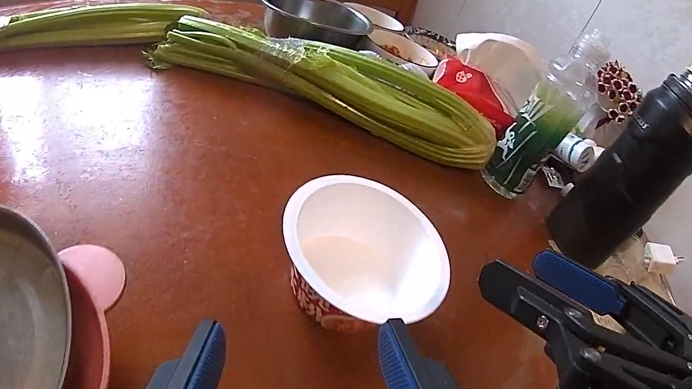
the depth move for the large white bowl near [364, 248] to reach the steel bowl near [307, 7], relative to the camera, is farther
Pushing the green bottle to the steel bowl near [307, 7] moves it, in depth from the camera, farther
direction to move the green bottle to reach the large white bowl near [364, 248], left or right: left
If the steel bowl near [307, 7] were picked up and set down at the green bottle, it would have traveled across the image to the right.
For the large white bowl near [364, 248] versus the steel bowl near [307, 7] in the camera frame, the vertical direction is down.
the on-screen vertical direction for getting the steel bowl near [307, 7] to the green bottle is down
